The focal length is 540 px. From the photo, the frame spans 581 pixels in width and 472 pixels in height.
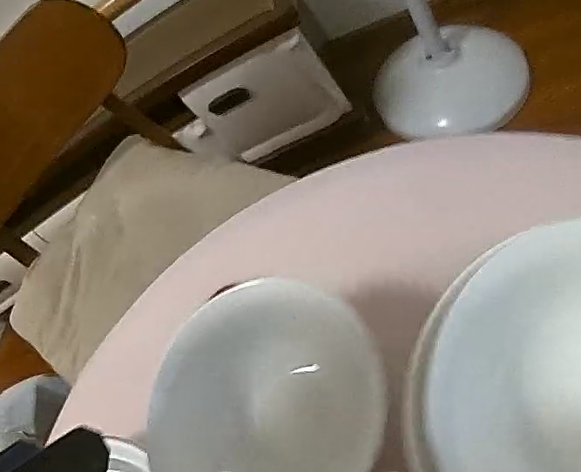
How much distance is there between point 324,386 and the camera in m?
0.23

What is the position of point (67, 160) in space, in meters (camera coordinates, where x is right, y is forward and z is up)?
(-0.527, 1.196, 0.199)

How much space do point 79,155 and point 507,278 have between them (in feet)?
3.86

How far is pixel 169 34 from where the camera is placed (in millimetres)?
1167

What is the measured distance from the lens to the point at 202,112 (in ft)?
3.79

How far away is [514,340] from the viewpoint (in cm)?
17.5

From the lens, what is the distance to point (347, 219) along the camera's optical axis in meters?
0.30

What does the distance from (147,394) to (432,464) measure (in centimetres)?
21.7

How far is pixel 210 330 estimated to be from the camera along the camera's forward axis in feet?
0.80

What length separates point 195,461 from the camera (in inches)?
8.84

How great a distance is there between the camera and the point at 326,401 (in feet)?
0.76

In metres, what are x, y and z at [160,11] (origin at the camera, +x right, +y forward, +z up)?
(-0.327, 1.266, 0.590)

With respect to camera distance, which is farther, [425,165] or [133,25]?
[133,25]

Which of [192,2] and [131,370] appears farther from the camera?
[192,2]

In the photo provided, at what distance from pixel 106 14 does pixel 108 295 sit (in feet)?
1.85

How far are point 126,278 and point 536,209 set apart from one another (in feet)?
2.00

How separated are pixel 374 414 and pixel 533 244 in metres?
0.08

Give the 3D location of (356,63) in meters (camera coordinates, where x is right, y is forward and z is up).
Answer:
(0.171, 1.377, 0.470)

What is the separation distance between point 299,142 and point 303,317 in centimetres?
109.1

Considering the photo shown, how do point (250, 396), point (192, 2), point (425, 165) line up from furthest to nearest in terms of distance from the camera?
point (192, 2)
point (425, 165)
point (250, 396)

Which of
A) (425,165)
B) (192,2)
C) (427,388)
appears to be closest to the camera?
(427,388)

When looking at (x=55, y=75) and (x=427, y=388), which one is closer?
(x=427, y=388)

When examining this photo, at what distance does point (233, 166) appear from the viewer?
0.76 metres
